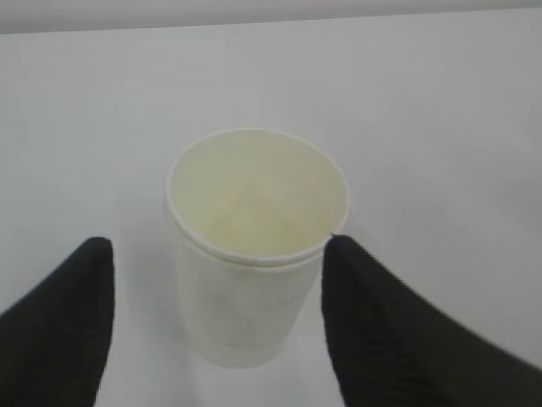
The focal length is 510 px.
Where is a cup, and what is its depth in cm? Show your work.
Location: (256, 198)
Endpoints: (188, 336), (287, 134)
Size in pixels = sqrt((287 - 188)^2 + (336 - 134)^2) = 225 px
Real size: about 9.8 cm
Depth = focal length * real size / size in pixels = 510 * 9.8 / 225 = 22.2 cm
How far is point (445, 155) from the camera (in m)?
0.345
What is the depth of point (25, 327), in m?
0.078
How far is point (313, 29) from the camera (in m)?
0.491
